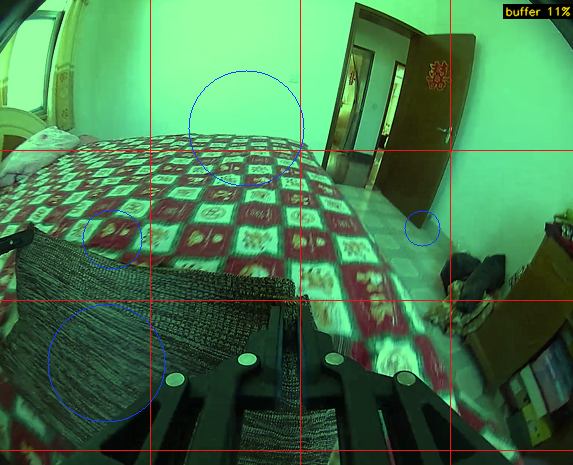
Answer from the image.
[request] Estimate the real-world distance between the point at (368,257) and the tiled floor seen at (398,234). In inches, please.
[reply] 62.8
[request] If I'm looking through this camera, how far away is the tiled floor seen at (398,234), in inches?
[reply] 71.1
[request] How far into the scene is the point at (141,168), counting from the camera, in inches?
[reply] 26.3
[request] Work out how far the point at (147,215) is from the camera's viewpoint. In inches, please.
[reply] 16.9
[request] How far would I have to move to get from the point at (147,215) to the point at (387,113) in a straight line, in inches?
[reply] 166.6
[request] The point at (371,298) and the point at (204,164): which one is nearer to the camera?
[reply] point at (371,298)
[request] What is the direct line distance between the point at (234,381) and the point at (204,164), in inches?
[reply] 30.5
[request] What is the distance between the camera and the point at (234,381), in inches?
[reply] 2.4
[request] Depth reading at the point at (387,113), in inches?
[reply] 137.3
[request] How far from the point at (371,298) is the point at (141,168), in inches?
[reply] 30.6
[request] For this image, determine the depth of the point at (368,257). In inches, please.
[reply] 16.4
